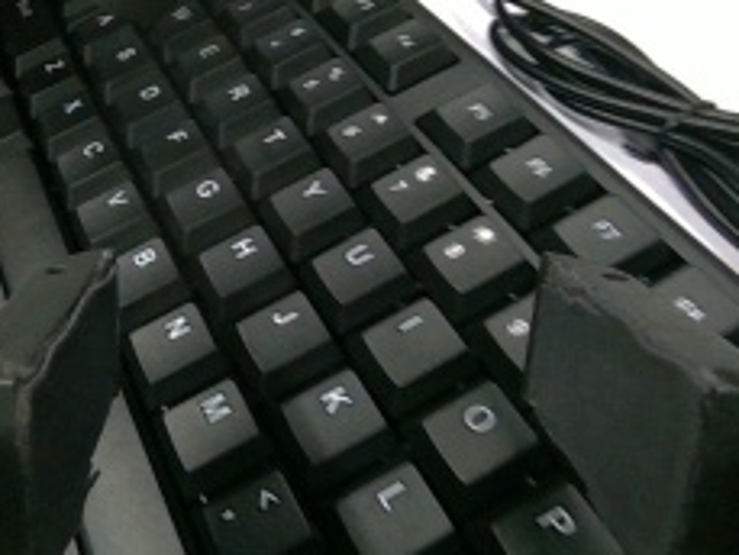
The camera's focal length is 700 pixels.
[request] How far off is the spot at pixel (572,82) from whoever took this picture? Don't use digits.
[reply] Seven inches
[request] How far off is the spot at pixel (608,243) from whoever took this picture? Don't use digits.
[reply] Five inches
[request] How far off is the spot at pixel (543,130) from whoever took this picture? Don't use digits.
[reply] Six inches
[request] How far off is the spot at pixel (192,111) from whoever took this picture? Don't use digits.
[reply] Seven inches
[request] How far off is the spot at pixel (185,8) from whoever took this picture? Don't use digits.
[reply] Seven inches
